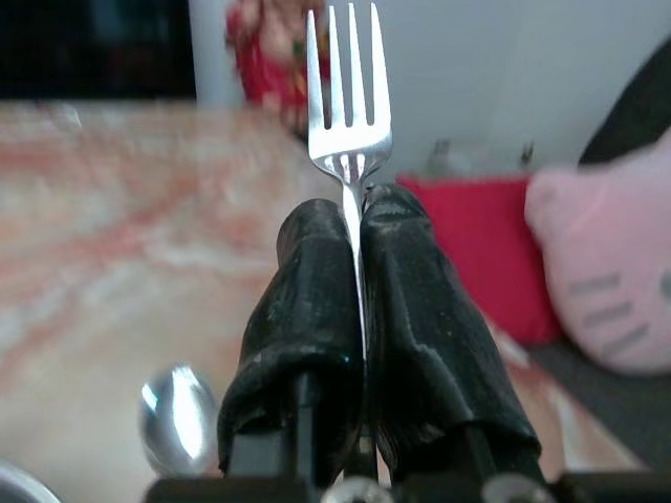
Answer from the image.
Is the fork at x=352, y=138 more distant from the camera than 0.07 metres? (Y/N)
Y
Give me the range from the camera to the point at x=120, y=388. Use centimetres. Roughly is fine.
roughly 26 centimetres
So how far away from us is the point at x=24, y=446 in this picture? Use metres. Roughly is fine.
roughly 0.23 metres
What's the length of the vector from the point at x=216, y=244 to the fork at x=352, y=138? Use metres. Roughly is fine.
roughly 0.33 metres
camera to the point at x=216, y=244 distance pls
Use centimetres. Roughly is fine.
roughly 42 centimetres
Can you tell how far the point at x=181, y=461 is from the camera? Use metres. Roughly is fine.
roughly 0.22 metres
